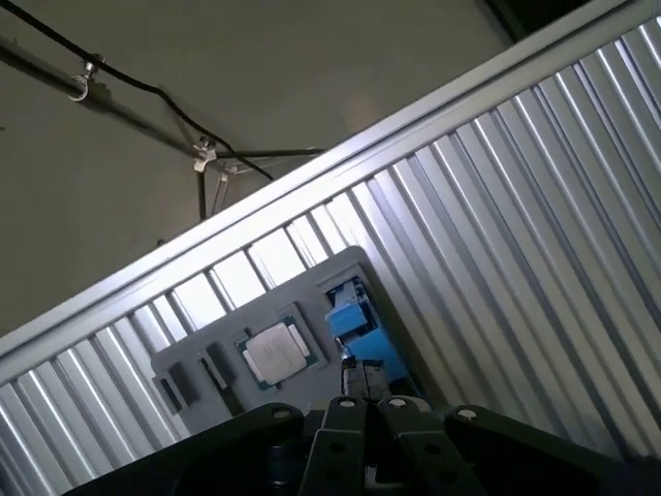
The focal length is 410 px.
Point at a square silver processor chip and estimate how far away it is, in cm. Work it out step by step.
Position in the image: (276, 351)
Endpoints: (250, 368), (301, 339)
Span in the image = √((301 - 250)² + (368 - 339)²) = 59 px
Real span ≈ 4.8 cm
Distance = focal length × real span / span in the image = 410 × 4.8 / 59 = 33.4 cm
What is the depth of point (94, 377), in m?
0.351
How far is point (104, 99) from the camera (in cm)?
54.2
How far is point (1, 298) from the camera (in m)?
1.164
